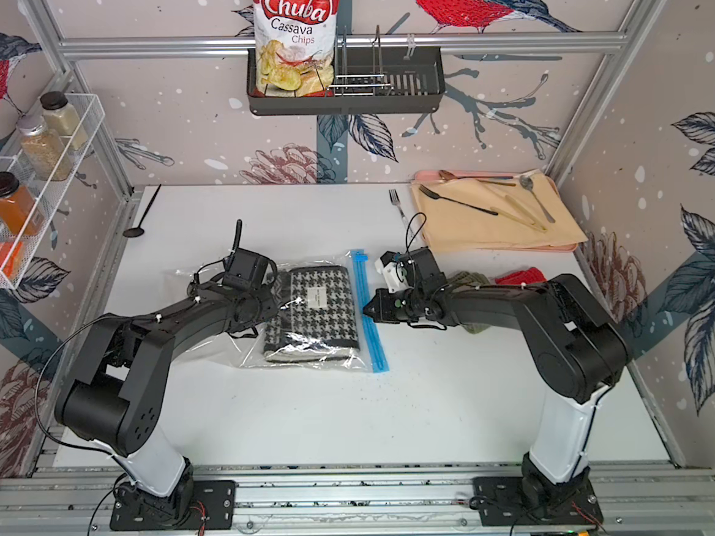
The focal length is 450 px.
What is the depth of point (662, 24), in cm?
89.0
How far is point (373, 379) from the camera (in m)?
0.883
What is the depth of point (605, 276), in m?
1.057
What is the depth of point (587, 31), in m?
0.961
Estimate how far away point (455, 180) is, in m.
1.237
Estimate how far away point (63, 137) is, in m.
0.820
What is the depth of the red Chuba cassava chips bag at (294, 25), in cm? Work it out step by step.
Edge pixels: (254, 25), (335, 25)
Physical span ≈ 15.1 cm
Span in pixels = 335 - 254 = 81 px
Depth = focal length * physical span / span in pixels = 450 * 15.1 / 81 = 83.9 cm
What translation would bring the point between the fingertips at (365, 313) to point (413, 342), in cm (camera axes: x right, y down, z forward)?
9.3, 4.9, -5.5
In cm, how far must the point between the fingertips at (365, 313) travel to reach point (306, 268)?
16.5
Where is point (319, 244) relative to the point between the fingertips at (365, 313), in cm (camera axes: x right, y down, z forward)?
-10.2, -14.8, 10.9
